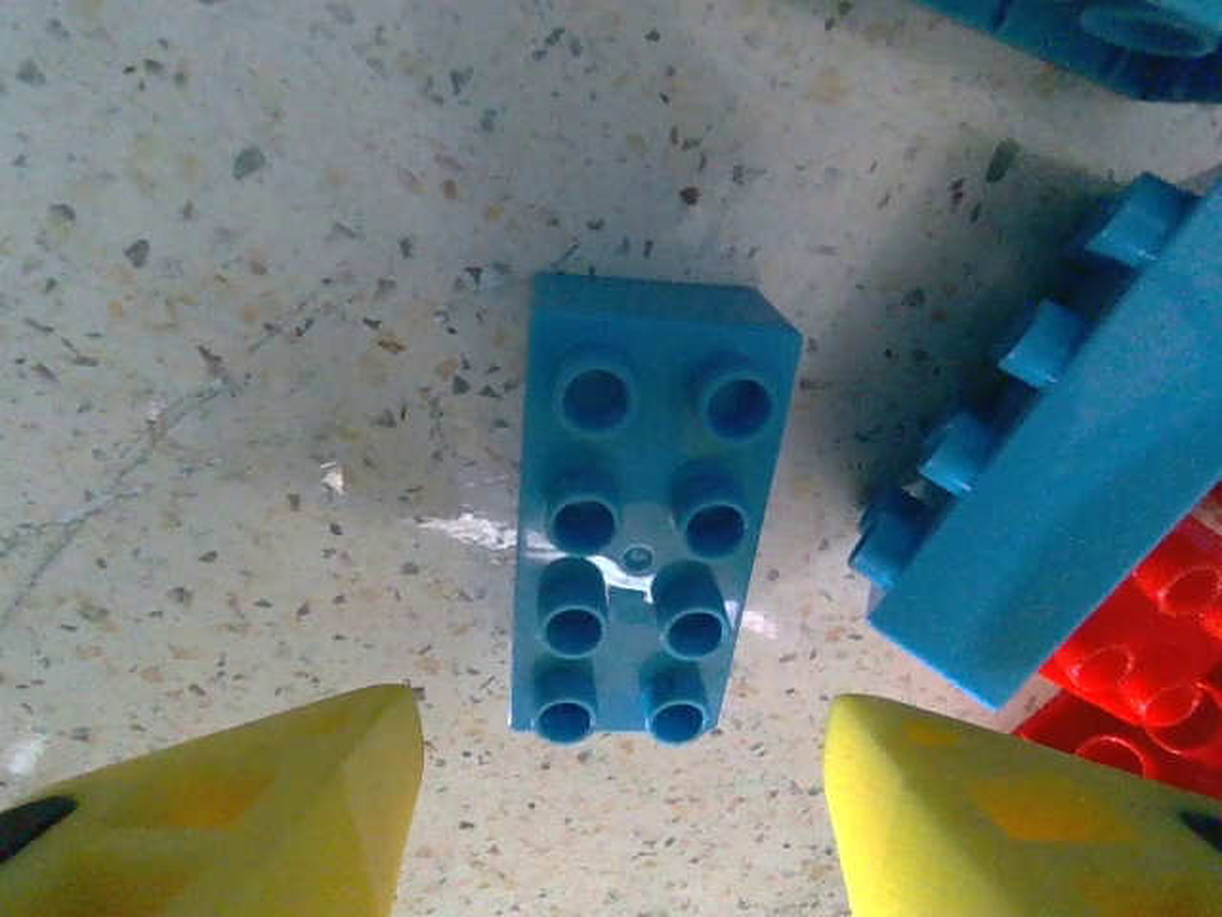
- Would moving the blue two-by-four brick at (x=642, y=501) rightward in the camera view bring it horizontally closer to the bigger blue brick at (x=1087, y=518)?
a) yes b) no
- a)
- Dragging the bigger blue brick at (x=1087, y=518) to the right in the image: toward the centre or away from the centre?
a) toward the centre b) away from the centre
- b)
